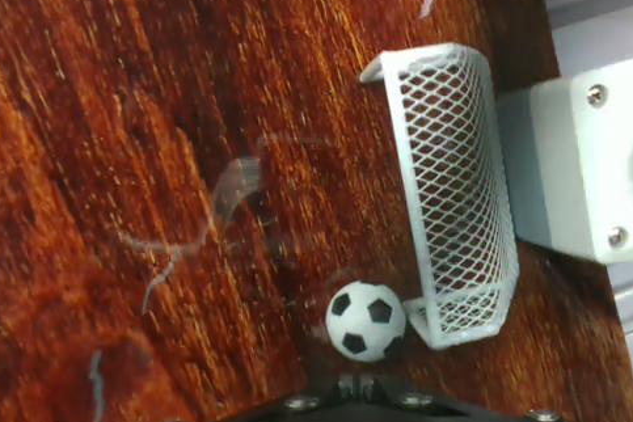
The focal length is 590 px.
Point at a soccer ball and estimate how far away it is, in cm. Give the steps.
Location: (364, 317)
Edge pixels: (326, 321), (405, 321)
Apparent span = 405 - 326 = 79 px
Actual span ≈ 3.4 cm
Depth = focal length * actual span / apparent span = 590 * 3.4 / 79 = 25.4 cm
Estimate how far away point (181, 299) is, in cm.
26.8
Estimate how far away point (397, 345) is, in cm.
25.8
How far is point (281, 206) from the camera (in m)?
0.270
